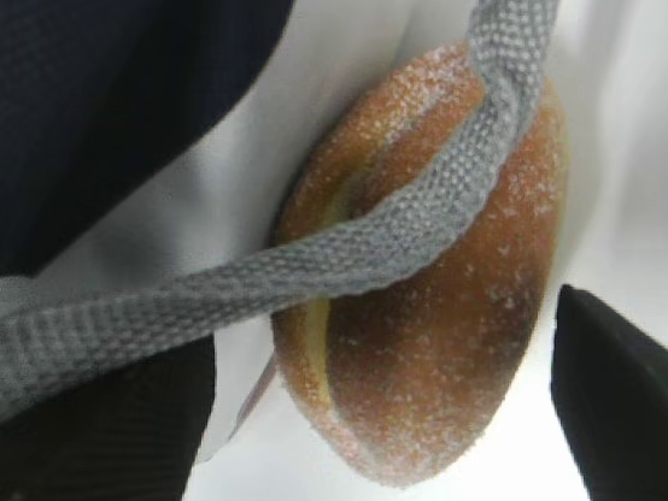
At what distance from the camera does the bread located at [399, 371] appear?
5 inches
